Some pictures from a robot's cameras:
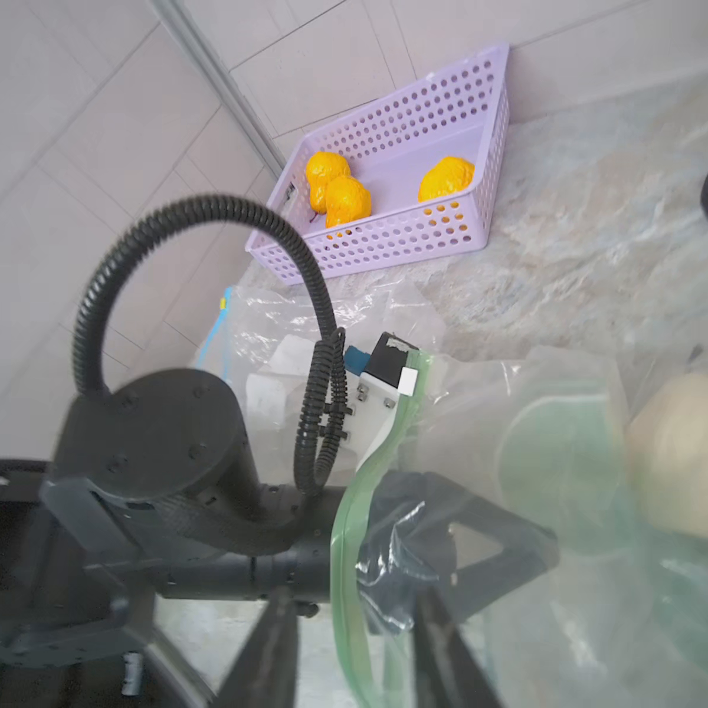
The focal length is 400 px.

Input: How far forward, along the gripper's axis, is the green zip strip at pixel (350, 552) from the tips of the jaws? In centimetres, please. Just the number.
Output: 6.4
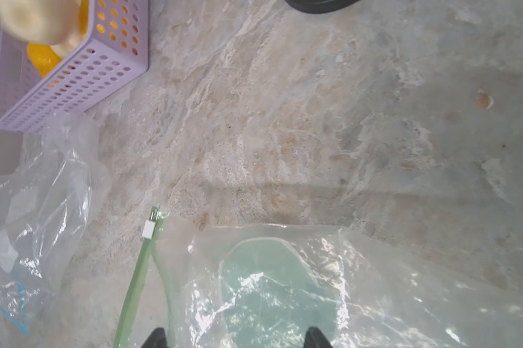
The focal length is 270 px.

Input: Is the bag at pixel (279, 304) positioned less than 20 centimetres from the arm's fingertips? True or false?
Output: true
